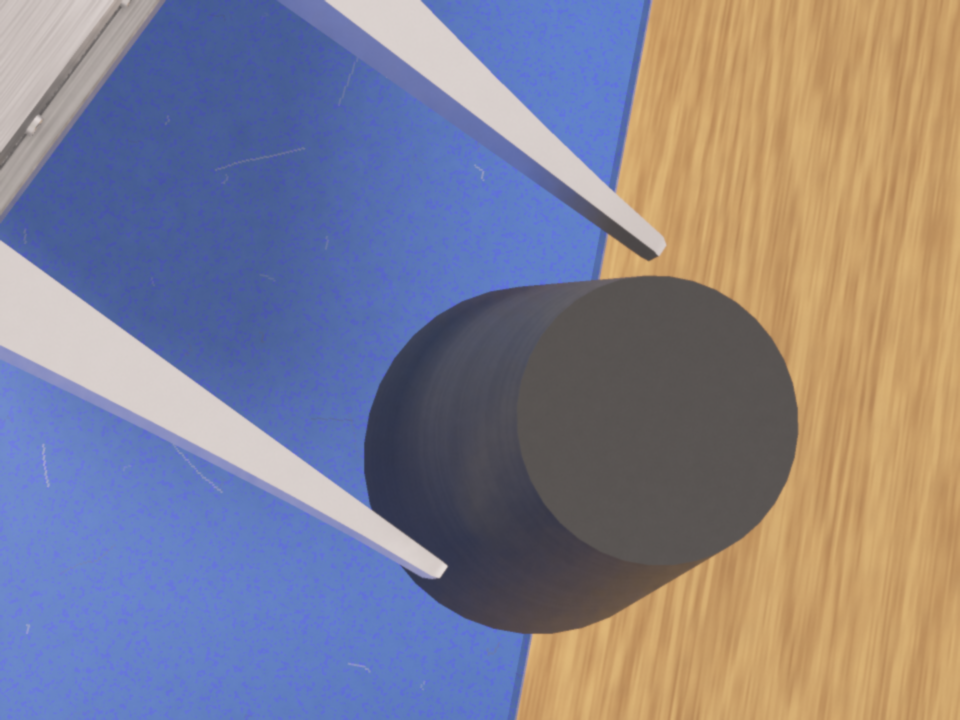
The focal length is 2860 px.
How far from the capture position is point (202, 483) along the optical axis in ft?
2.791

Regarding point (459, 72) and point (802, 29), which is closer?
point (459, 72)

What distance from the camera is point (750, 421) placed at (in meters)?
0.573

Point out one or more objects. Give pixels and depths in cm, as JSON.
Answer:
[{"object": "cup", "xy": [579, 444], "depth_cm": 56.6}]

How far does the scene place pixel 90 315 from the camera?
594 mm

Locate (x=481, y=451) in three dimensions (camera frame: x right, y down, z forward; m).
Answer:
(0.000, 0.019, 0.586)

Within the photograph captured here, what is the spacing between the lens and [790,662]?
1.828 m

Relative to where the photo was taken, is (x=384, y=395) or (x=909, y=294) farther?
(x=909, y=294)

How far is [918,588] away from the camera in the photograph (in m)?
1.850

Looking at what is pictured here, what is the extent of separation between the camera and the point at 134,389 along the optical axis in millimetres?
595

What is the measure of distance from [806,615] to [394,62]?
1.263m

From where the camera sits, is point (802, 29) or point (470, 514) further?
point (802, 29)

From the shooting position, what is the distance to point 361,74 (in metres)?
0.909

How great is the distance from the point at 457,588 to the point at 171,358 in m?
0.240

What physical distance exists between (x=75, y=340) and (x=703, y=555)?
13.7 centimetres

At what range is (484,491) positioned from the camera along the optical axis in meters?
0.591

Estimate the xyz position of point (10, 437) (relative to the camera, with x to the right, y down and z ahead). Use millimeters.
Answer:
(-140, 23, 856)

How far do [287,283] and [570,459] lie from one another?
325 millimetres
